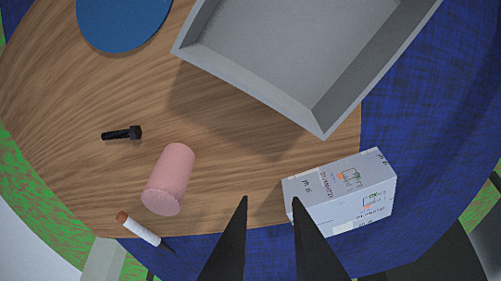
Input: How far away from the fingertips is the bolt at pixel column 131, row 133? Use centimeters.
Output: I'd put it at 12.7cm.
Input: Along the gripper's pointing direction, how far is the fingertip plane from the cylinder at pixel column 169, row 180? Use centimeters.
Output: I'd say 2.2cm.
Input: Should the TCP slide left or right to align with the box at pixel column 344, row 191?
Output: For the box at pixel column 344, row 191, it's right.
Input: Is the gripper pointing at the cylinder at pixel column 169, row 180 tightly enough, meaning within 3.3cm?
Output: Nope.
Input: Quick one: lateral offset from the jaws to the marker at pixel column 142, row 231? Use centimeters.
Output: Should be 17.1cm left.
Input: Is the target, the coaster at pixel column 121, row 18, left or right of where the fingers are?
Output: Left.
